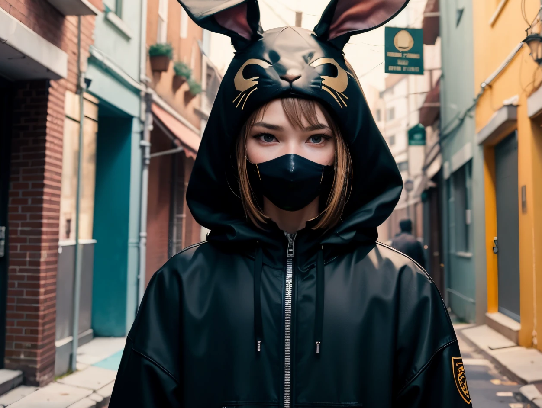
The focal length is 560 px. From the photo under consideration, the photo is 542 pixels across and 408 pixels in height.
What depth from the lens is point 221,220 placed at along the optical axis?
168 centimetres

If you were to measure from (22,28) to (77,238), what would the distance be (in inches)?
92.3

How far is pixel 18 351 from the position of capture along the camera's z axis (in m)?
5.00

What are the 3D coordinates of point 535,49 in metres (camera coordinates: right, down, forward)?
(2.43, -1.42, 5.13)

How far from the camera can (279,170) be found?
1.59m

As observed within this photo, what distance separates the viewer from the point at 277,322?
154 cm

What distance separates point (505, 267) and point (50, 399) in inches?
213

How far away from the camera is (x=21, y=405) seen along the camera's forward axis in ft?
14.7

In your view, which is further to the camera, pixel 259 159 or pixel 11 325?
pixel 11 325

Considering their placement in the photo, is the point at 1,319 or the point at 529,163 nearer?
the point at 1,319

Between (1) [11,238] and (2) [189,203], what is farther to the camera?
(1) [11,238]

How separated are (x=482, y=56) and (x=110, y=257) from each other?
5953mm

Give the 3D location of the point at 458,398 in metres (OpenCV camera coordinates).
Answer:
(0.51, 0.53, 1.52)

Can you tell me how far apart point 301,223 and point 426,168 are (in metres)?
14.0

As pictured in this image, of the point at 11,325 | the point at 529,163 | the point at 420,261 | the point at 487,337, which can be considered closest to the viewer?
the point at 11,325

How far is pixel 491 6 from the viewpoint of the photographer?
730 centimetres

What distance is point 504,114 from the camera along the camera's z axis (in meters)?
6.74

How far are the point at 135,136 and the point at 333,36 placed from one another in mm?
6325

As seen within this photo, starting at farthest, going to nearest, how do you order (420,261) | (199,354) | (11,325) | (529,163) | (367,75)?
1. (420,261)
2. (529,163)
3. (11,325)
4. (367,75)
5. (199,354)

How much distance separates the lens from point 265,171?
1.61m

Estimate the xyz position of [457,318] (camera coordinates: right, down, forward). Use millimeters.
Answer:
(3373, 2068, 10140)

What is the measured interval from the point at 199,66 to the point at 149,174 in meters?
1.88

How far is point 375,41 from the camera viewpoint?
3256 mm
